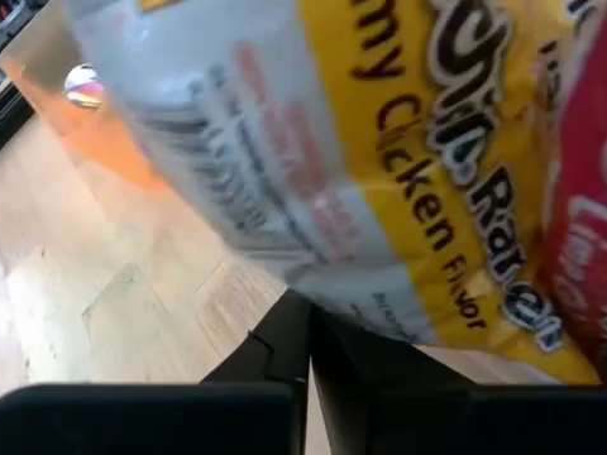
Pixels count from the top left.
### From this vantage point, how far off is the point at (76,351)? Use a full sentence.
In camera coordinates, the point at (76,351) has a depth of 22.3cm.

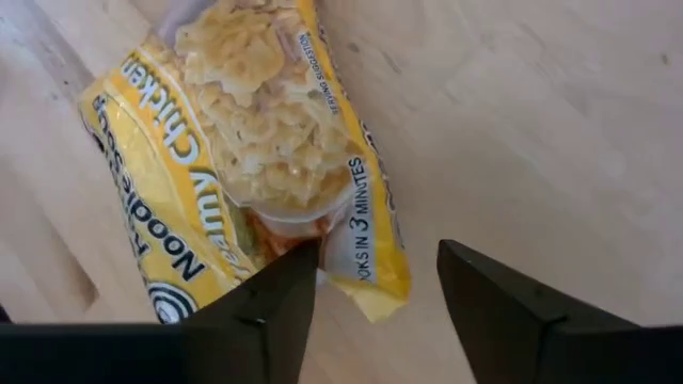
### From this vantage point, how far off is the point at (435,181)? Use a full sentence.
In camera coordinates, the point at (435,181) has a depth of 12.6cm.

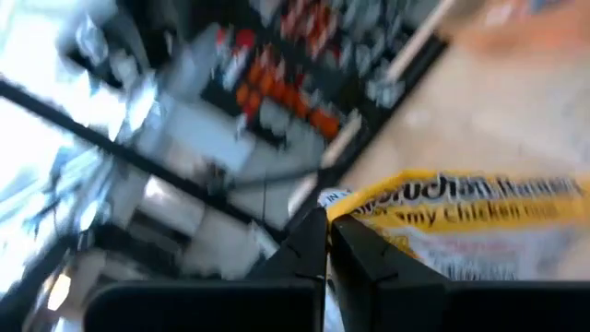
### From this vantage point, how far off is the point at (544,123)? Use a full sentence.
In camera coordinates, the point at (544,123) has a depth of 31.9cm.

